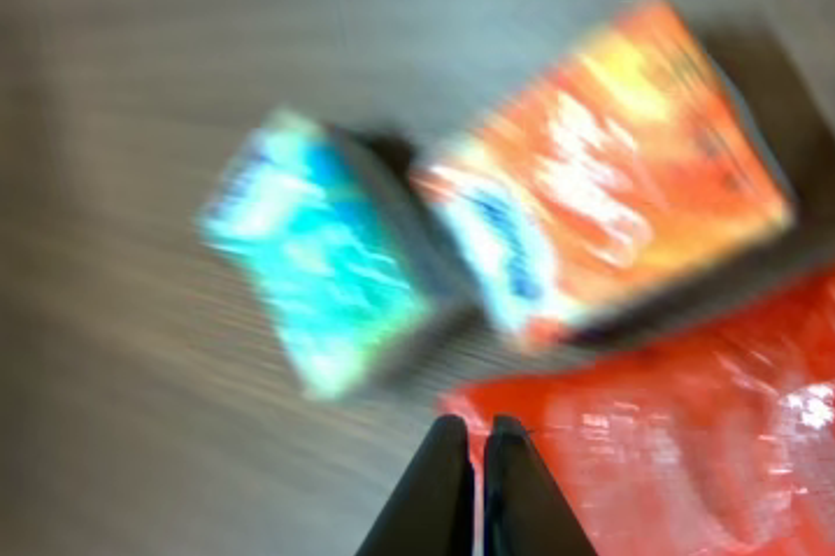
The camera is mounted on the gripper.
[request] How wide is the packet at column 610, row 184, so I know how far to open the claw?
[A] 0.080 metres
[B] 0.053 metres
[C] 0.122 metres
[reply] B
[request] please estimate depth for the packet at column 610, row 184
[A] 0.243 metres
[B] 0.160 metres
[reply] B
